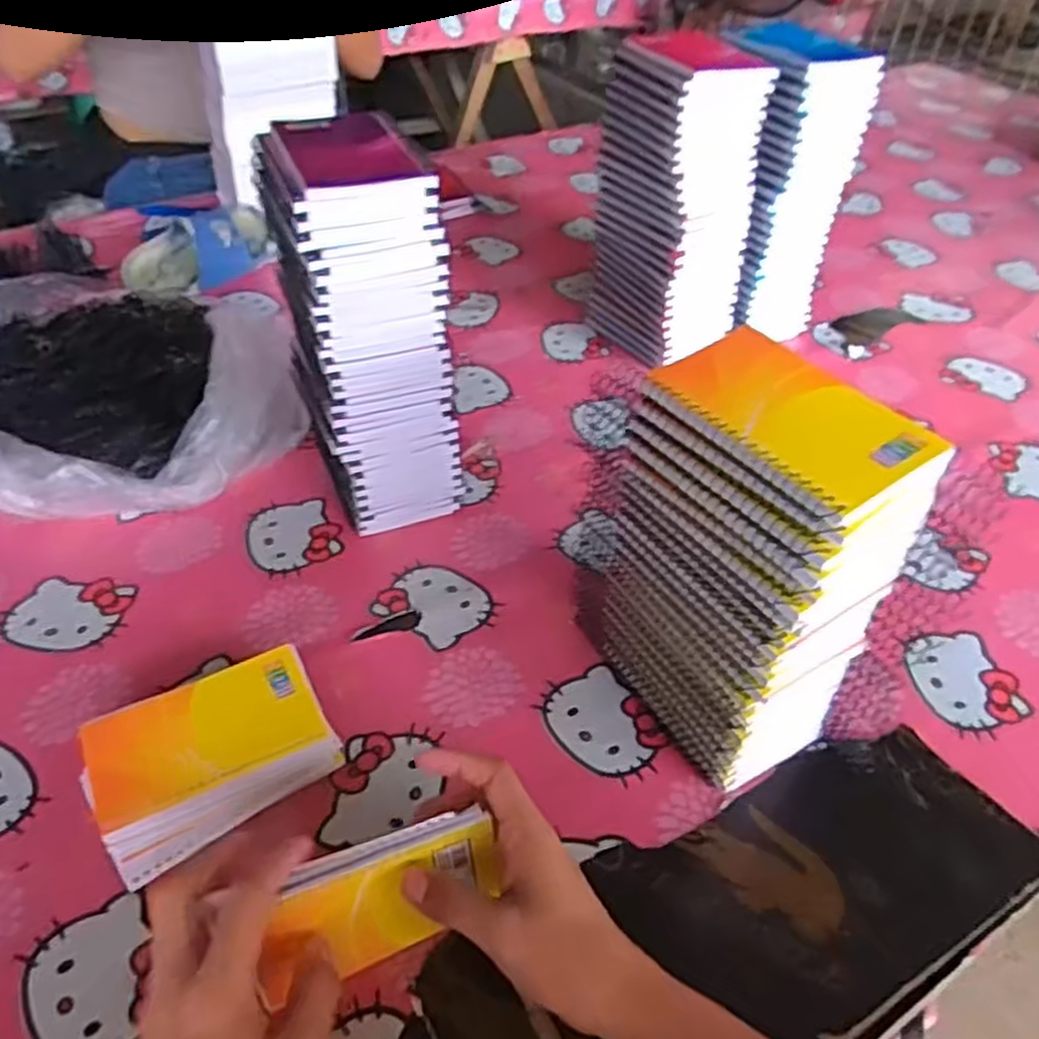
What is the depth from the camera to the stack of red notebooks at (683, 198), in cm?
79.3
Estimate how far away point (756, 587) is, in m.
0.437
